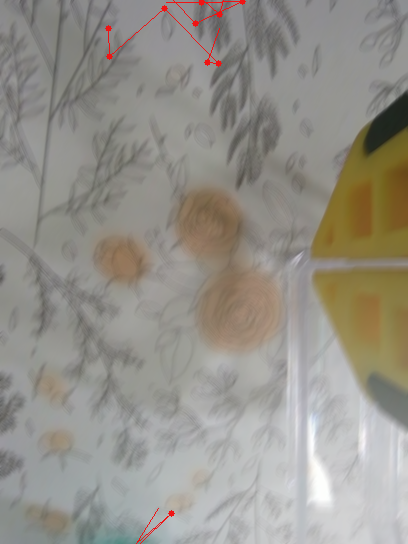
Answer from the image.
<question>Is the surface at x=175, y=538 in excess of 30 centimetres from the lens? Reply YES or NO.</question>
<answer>NO</answer>
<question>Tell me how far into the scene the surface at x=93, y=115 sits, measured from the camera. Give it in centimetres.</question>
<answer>That's 12.3 centimetres.</answer>
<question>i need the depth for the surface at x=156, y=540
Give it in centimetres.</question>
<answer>That's 17.2 centimetres.</answer>
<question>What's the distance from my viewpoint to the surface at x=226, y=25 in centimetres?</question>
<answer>The surface at x=226, y=25 sits about 12.0 centimetres away.</answer>
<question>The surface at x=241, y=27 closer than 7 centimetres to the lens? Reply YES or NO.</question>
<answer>NO</answer>
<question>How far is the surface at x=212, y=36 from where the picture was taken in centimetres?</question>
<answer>Depth: 12.0 centimetres.</answer>
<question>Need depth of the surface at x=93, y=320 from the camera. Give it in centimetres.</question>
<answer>About 14.2 centimetres.</answer>
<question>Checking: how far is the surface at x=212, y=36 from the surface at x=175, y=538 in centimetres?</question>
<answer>roughly 23.4 centimetres</answer>
